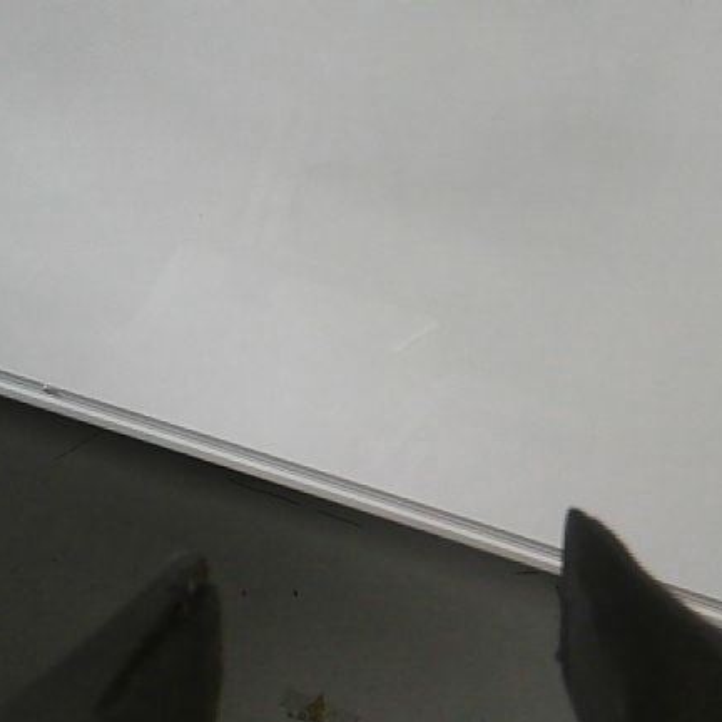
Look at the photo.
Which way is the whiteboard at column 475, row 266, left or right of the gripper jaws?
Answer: right
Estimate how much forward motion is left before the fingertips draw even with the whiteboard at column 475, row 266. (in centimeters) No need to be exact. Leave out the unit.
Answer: 28
